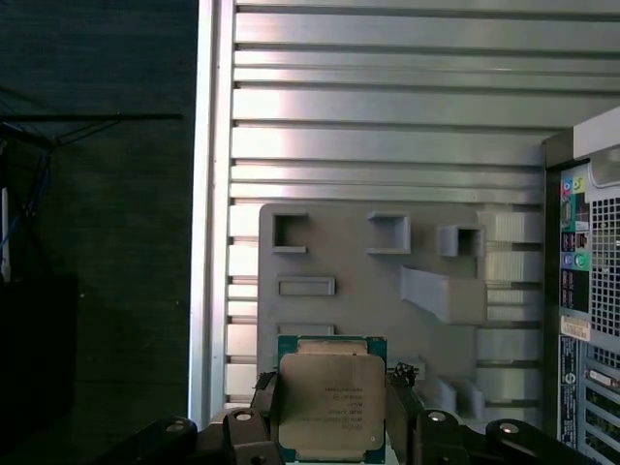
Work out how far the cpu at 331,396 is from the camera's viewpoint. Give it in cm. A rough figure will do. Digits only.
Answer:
16
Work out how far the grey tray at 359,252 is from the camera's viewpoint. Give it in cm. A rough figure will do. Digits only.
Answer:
38
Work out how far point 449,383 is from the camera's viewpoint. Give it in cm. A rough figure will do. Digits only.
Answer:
37
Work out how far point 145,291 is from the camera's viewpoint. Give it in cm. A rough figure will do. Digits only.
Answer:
123
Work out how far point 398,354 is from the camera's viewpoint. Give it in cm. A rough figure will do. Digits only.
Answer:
38
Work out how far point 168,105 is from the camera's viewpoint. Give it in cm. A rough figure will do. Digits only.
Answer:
124
